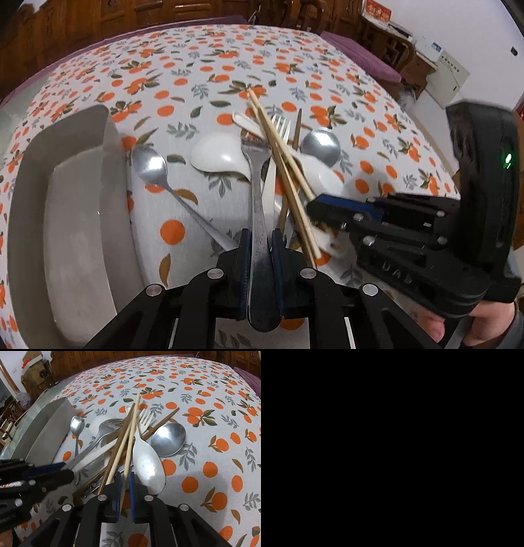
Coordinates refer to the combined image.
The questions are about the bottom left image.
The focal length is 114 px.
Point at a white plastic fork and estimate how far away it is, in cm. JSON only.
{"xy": [145, 421], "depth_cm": 16.7}
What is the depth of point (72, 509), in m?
0.064
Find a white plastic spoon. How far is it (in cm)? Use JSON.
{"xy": [147, 463], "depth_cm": 12.1}
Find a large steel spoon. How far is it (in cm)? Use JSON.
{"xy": [169, 439], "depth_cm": 12.1}
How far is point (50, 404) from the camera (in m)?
0.251
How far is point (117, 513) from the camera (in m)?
0.068
